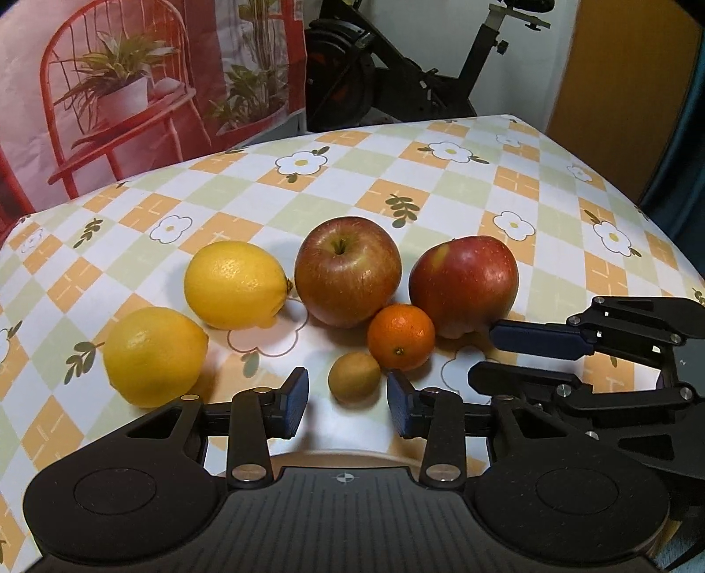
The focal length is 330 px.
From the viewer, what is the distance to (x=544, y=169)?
35.1 centimetres

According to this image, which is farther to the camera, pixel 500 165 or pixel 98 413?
pixel 500 165

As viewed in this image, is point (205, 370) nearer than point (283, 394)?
No

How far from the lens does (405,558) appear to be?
0.04 metres

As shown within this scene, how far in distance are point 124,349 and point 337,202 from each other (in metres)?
0.21

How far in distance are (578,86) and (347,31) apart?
2.675ft

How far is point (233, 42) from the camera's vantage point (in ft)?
2.30

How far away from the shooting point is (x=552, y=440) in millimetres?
62

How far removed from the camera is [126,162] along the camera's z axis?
0.63 m

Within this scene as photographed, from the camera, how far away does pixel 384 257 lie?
0.581ft

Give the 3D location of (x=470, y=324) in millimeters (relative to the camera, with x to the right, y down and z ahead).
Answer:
(70, 15, 178)

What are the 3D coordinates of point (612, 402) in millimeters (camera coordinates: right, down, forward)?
(106, 41, 94)

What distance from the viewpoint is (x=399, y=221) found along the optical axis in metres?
0.27

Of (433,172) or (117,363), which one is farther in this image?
(433,172)

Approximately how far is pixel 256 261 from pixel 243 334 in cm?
5.3

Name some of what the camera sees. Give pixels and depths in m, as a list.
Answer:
- little yellow-brown fruit [353, 377]: 0.166 m
- small orange [401, 336]: 0.169 m
- redder apple [463, 284]: 0.169 m
- reddish-brown apple [347, 270]: 0.170 m
- exercise bike [396, 79]: 0.993 m

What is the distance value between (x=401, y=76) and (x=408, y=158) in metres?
0.89

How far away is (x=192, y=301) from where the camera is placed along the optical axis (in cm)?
17.7
